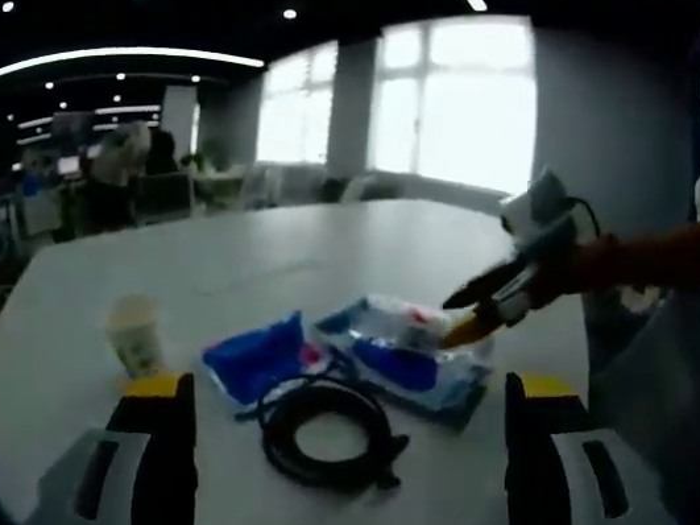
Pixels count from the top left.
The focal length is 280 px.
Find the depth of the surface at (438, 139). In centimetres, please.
233.8 centimetres
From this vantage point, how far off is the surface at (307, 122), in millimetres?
3410 millimetres
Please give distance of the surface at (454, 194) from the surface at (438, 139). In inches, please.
21.5 inches
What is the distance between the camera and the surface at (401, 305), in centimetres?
32.5 centimetres
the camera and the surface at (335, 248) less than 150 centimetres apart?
yes
